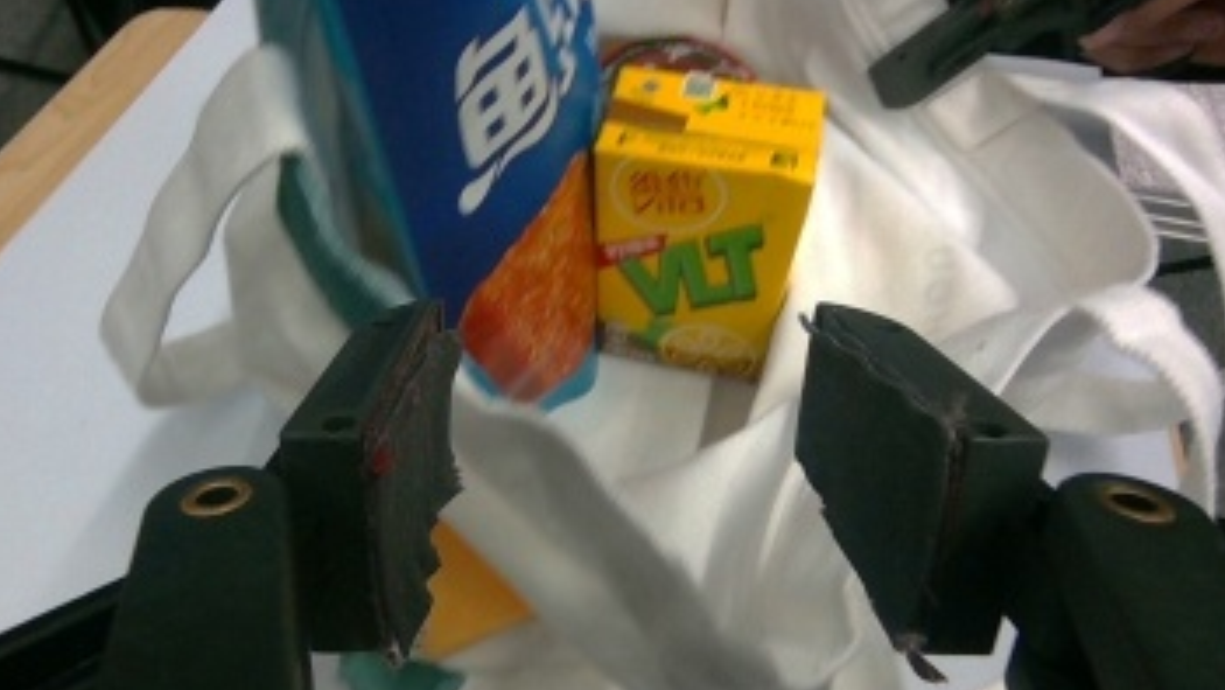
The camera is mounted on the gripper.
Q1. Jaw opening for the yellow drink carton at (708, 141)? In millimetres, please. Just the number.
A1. 61

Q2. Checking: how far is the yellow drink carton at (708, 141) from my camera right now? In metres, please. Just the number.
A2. 0.22

